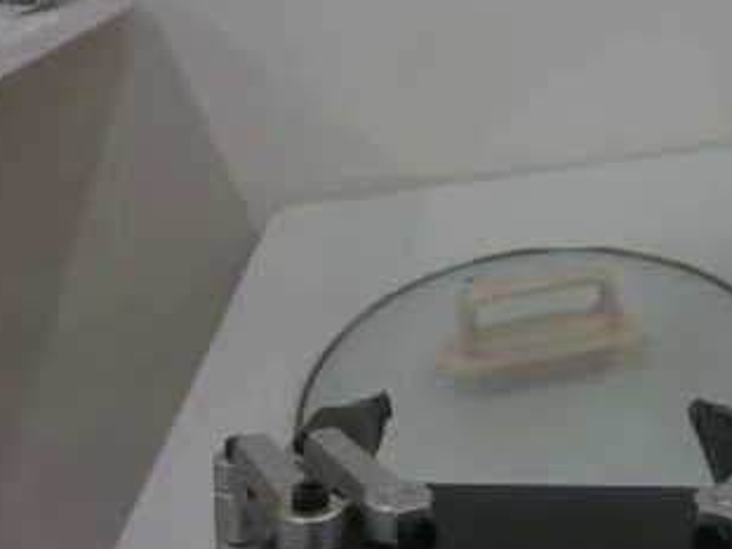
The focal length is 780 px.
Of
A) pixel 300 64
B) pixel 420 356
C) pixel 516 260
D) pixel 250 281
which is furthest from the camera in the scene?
pixel 300 64

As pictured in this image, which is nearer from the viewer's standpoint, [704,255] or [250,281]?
[704,255]

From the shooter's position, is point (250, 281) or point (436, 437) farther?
point (250, 281)

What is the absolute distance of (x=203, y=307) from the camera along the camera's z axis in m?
0.803

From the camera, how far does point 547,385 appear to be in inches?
17.09

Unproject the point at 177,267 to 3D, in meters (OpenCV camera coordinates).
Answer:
(-0.174, -0.008, 0.783)

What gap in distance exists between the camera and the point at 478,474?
39.3 cm

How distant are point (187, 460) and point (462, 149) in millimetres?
361

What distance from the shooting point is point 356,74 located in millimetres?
664

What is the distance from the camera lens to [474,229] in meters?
0.610

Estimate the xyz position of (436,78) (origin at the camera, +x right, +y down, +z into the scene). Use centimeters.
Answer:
(6.1, -16.8, 65.8)

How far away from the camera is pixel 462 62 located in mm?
647

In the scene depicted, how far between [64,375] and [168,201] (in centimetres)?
23.8

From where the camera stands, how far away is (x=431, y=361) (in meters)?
0.475

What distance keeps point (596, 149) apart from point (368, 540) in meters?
0.581

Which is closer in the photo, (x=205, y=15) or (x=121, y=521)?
(x=205, y=15)

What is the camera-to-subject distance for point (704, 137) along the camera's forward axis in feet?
2.139

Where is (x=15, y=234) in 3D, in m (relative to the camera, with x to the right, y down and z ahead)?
(-0.317, -0.039, 0.783)

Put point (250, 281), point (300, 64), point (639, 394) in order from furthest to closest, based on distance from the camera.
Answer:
point (300, 64), point (250, 281), point (639, 394)

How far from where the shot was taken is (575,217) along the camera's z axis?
59.2 centimetres

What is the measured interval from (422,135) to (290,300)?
0.205 m

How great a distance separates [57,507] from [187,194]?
43.4cm

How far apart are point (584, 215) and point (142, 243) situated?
418 millimetres
